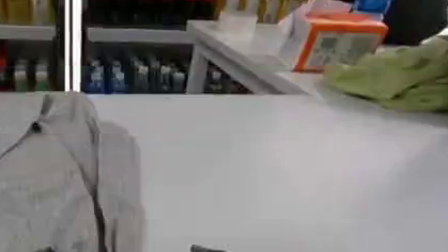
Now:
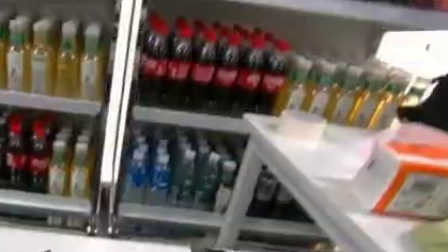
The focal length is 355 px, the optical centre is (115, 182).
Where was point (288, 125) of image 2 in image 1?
[226, 24]
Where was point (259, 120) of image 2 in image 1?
[201, 23]
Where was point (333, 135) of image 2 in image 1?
[264, 30]
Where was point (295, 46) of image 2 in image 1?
out of view
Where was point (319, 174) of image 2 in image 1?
[253, 53]
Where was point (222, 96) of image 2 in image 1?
[167, 9]
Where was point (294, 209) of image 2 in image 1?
hidden
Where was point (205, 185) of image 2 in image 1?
hidden
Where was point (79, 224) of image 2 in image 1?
hidden
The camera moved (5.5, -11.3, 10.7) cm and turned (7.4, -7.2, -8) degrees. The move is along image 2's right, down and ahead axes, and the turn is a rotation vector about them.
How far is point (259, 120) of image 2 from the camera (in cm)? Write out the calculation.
Same point in image 1: (201, 23)
Lens distortion: small
Without the rotation = (201, 23) rotated by (-7.4, 7.2, 8) degrees = (263, 86)
Disparity in y = 86 - 120 = -34 px
Pixels from centre = 86 - 182 = -96 px
Depth = (focal length * move down - pixels from centre * move ahead) / disparity = (355 * (-11.3) - (-96) * 10.7) / (-34) = (-4011.5 - (-1027.2)) / (-34) = -2984.3 / (-34) = 87.8 cm
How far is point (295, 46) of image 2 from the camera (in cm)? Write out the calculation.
Same point in image 1: out of view, so can't triangulate
Estimated depth ≈ 130.4 cm
